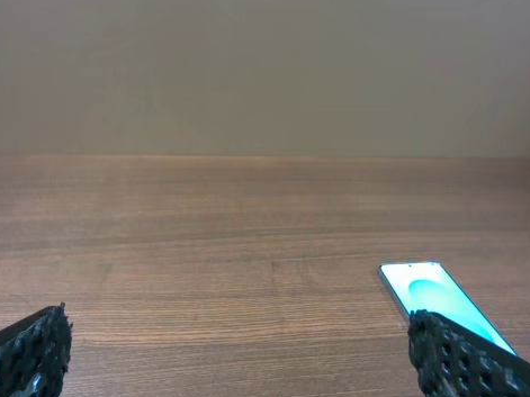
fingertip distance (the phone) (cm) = 31.9
